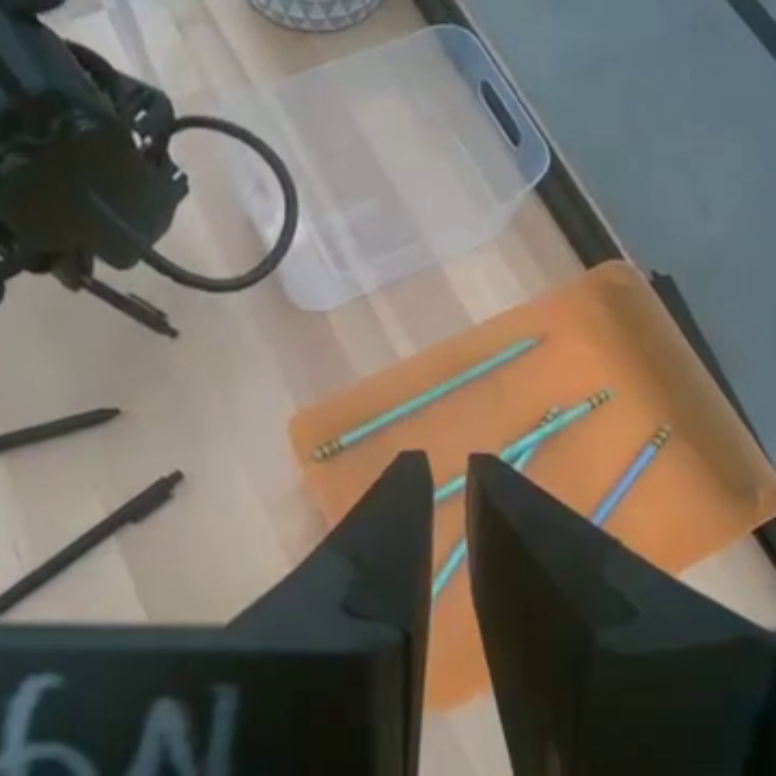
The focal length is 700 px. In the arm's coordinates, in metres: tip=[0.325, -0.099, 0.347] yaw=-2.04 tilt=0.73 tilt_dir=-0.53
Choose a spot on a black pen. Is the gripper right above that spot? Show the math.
Black pen: pixel (156, 494)
Where the gripper would land: (365, 616)
Gap right in the image ≈ -0.137 m
Gap up in the image ≈ 0.074 m
Image right, in the arm's axes = (cos(yaw), sin(yaw)) = (cos(-2.04), sin(-2.04)) = (-0.452, -0.892)
Image up, in the arm's axes = (-sin(yaw), cos(yaw)) = (0.892, -0.452)
Move = gap right × image right + gap up × image up = -0.137 × (-0.452, -0.892) + 0.074 × (0.892, -0.452) = (0.128, 0.089) m
Target = tip + move = (0.325, -0.099) + (0.128, 0.089) = (0.453, -0.010) m
Length of the move = √(0.128² + 0.089²) = 0.156 m
Lined up (within 0.02 m)? 0.156 ≥ 0.02, so no
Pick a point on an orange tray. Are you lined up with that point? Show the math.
Orange tray: pixel (708, 492)
Where the gripper would land: (365, 616)
Gap right in the image ≈ 0.228 m
Gap up in the image ≈ 0.080 m
Image right, in the arm's axes = (cos(yaw), sin(yaw)) = (cos(-2.04), sin(-2.04)) = (-0.452, -0.892)
Image up, in the arm's axes = (-sin(yaw), cos(yaw)) = (0.892, -0.452)
Move = gap right × image right + gap up × image up = 0.228 × (-0.452, -0.892) + 0.080 × (0.892, -0.452) = (-0.032, -0.240) m
Target = tip + move = (0.325, -0.099) + (-0.032, -0.240) = (0.293, -0.339) m
Length of the move = √((-0.032)² + (-0.240)²) = 0.242 m
Lined up (within 0.02 m)? 0.242 ≥ 0.02, so no
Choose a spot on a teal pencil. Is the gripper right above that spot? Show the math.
Teal pencil: pixel (328, 449)
Where the gripper would land: (365, 616)
Gap right in the image ≈ -0.026 m
Gap up in the image ≈ 0.107 m
Image right, in the arm's axes = (cos(yaw), sin(yaw)) = (cos(-2.04), sin(-2.04)) = (-0.452, -0.892)
Image up, in the arm's axes = (-sin(yaw), cos(yaw)) = (0.892, -0.452)
Move = gap right × image right + gap up × image up = -0.026 × (-0.452, -0.892) + 0.107 × (0.892, -0.452) = (0.107, -0.025) m
Target = tip + move = (0.325, -0.099) + (0.107, -0.025) = (0.432, -0.124) m
Length of the move = √(0.107² + (-0.025)²) = 0.110 m
Lined up (within 0.02 m)? 0.110 ≥ 0.02, so no
